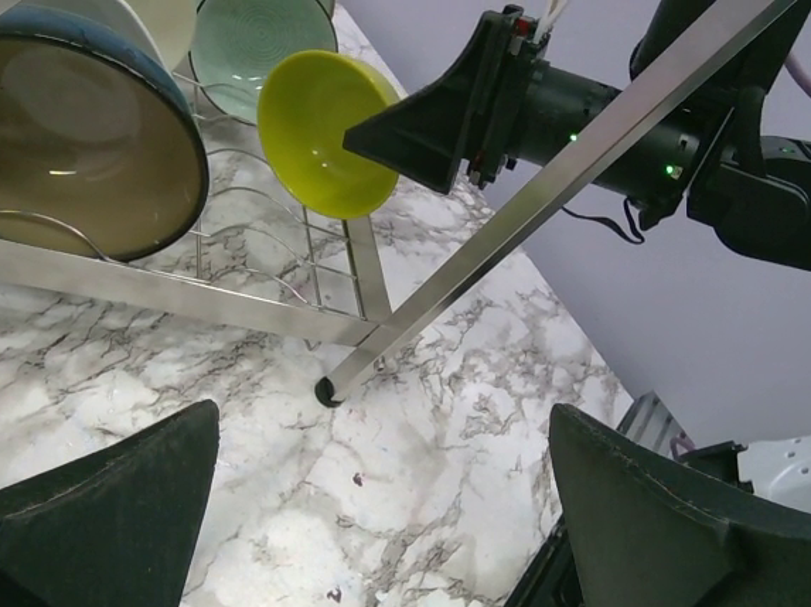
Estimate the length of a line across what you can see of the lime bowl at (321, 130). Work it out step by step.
True size ≈ 10.7 cm
Edges: (327, 51), (327, 215)
Size in the image = 215 - 51 = 164 px
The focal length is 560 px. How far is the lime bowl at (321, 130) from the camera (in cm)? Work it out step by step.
Distance from the camera = focal length × true size / size in the image = 560 × 10.7 / 164 = 36.5 cm
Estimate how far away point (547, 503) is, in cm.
50.6
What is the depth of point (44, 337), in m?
0.30
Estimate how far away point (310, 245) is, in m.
0.48
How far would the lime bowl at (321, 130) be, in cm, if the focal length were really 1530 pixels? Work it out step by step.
Distance from the camera = focal length × true size / size in the image = 1530 × 10.7 / 164 = 99.8 cm
